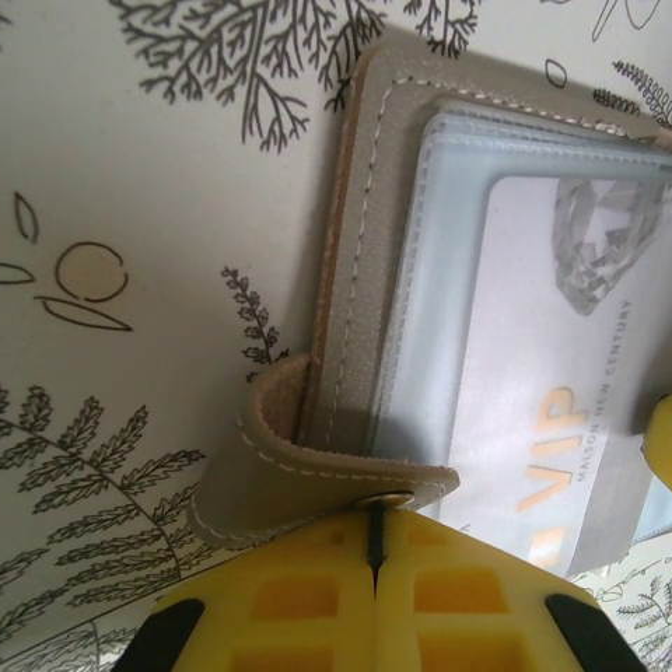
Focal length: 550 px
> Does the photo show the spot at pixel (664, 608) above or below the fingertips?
In the photo, the spot at pixel (664, 608) is below the fingertips.
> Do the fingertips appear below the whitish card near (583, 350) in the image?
Yes.
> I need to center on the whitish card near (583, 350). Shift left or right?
I'd say right.
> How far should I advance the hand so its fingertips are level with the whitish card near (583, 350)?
17 millimeters in the pointing direction.
